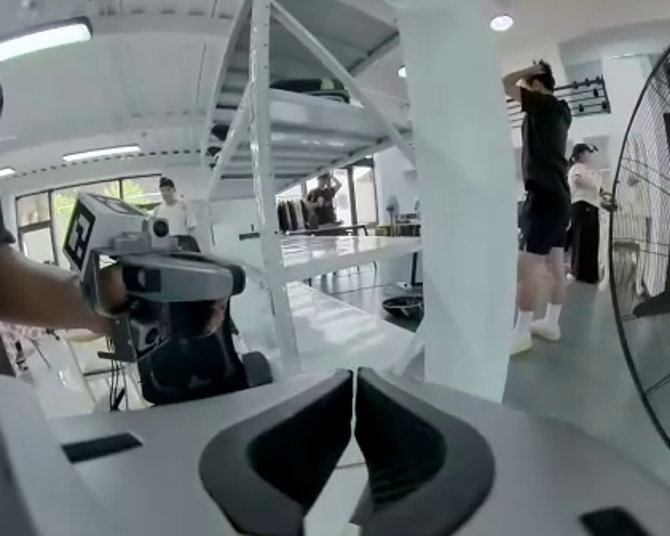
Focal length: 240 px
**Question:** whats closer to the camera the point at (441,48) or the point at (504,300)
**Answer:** The point at (441,48)

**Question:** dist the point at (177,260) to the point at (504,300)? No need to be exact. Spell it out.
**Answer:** Eighty centimetres

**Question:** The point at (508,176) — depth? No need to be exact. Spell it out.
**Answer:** Fifty-six centimetres

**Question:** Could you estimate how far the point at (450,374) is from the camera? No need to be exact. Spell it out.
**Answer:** Seventy centimetres

